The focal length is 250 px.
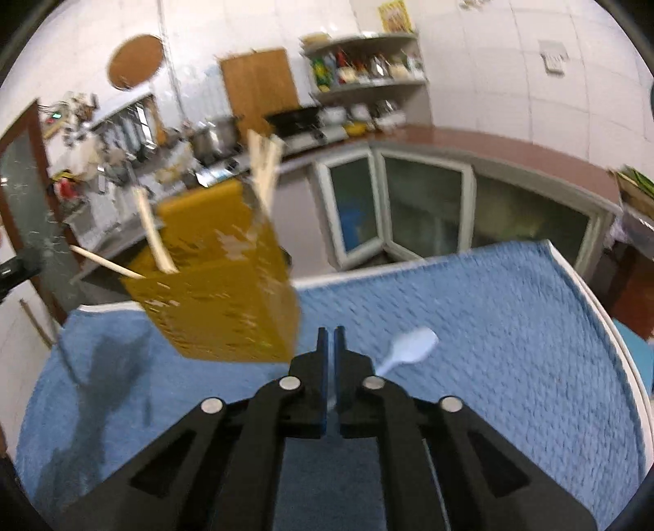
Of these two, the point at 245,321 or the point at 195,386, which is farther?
the point at 195,386

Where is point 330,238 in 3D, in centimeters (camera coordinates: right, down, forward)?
(1.6, -14.9, 127.0)

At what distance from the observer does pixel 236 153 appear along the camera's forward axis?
1.007m

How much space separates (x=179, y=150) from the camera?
1.130 metres

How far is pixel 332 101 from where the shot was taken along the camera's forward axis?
1.396 m

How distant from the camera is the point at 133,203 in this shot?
3.573 ft

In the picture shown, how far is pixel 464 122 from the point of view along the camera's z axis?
1.106 m

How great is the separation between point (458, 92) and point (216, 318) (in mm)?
1548

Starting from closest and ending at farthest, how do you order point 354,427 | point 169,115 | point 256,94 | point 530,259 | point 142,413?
point 354,427
point 142,413
point 530,259
point 169,115
point 256,94

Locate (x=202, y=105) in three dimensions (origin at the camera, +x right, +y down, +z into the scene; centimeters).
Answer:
(-71.0, -92.1, 107.4)

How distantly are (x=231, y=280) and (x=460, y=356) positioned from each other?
21.3 cm

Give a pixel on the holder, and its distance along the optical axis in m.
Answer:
(220, 278), 0.177 m

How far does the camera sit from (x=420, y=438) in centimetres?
5.1

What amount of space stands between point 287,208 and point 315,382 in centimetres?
111.1

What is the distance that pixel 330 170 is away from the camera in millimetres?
1076

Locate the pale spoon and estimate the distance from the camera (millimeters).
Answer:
(413,347), 226 millimeters

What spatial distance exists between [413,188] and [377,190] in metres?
0.226

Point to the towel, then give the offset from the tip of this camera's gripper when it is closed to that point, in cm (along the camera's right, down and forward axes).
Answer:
[510, 326], offset (19.3, 2.6, 8.1)

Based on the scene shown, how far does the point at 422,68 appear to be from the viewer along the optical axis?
3.530 feet

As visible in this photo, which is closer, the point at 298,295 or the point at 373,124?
the point at 298,295
